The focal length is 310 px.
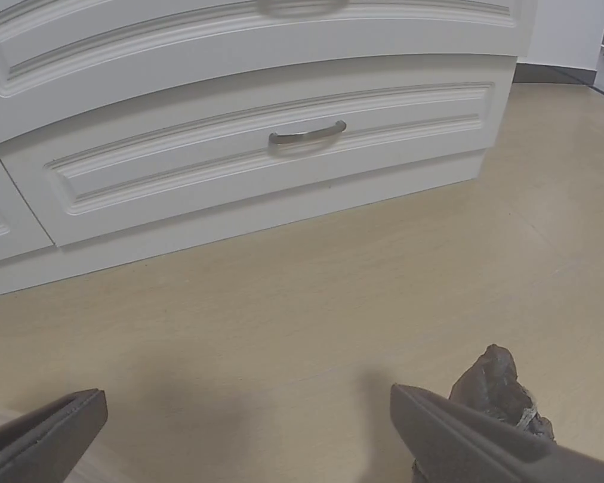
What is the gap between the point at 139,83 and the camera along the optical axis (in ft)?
0.903

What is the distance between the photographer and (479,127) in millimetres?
516

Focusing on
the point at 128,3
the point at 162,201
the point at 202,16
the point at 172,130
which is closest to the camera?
the point at 128,3

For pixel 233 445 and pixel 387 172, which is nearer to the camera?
pixel 233 445

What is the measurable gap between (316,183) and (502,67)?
0.376 meters

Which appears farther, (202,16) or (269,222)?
(269,222)

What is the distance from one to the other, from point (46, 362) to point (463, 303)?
596 millimetres

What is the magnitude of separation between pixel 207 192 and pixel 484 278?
43.0 cm

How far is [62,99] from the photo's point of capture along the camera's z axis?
0.248 meters

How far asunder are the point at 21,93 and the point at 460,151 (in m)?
0.664

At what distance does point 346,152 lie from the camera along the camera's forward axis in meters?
0.455

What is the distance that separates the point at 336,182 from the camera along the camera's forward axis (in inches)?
19.66

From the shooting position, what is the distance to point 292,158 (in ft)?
1.422

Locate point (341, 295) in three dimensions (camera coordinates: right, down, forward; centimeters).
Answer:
(5.6, 7.4, 42.8)

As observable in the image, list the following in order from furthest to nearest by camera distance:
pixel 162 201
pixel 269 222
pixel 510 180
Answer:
pixel 510 180 > pixel 269 222 > pixel 162 201

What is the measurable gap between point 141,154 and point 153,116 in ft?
0.177

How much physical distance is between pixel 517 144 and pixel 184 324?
922mm

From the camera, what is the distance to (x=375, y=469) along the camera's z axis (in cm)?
27.3

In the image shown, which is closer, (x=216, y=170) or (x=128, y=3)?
(x=128, y=3)

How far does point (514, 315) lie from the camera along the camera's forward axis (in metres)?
0.400

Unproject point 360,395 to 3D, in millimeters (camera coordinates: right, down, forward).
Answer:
(71, 172, 331)

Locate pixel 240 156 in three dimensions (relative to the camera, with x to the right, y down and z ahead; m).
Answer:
(-0.080, -0.114, 0.401)

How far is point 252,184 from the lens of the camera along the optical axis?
43.6 centimetres
